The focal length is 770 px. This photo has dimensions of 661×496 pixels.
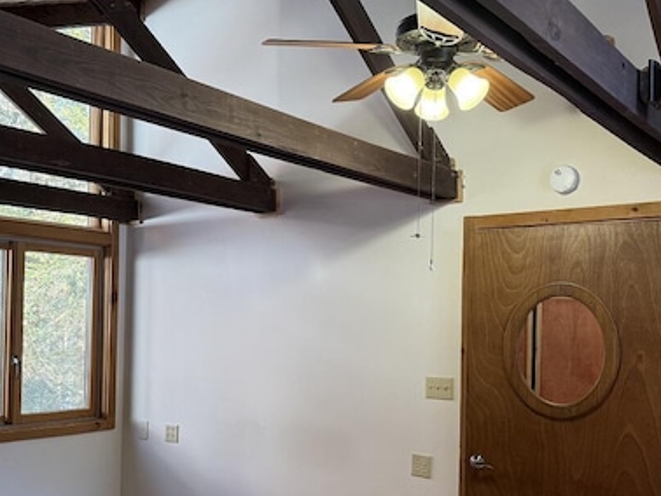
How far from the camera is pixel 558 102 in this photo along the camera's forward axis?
3.63 m

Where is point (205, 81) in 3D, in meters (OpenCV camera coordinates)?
(-0.78, -1.05, 5.04)

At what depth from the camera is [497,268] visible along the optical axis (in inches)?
146

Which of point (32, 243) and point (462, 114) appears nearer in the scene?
point (462, 114)

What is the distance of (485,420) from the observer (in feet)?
12.1

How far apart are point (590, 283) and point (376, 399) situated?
1.34 metres

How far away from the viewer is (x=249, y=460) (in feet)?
15.3

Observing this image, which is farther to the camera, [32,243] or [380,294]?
[32,243]

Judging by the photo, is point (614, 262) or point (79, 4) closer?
point (614, 262)

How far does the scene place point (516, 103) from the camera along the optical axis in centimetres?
292

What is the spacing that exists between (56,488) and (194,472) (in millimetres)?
894

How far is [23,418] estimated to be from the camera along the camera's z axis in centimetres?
495

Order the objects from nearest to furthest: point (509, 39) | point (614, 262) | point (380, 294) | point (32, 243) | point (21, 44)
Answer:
point (509, 39) → point (21, 44) → point (614, 262) → point (380, 294) → point (32, 243)

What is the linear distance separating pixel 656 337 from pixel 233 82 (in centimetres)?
298

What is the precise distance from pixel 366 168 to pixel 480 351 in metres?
1.05

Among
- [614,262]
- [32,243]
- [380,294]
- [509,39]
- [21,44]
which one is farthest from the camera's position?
[32,243]

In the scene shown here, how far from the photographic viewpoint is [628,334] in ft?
10.9

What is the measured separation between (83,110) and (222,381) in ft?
6.92

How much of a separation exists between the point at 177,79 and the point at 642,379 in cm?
226

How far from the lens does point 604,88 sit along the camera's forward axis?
2.18 metres

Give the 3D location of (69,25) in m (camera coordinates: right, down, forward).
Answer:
(-1.46, -1.24, 4.56)

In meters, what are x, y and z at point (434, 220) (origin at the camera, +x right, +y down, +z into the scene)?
(0.54, -0.14, 4.01)

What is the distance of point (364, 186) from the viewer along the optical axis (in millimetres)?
4324
